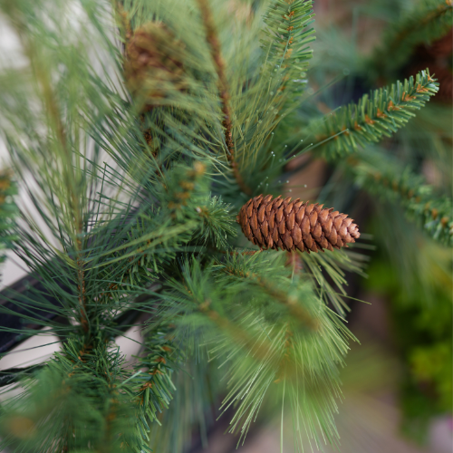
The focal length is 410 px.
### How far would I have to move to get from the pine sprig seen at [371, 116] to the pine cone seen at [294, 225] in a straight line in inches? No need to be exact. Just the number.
4

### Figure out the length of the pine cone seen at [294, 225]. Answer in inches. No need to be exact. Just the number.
3

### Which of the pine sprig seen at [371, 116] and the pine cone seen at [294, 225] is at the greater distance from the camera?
pine sprig

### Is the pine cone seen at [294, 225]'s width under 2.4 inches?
Yep.

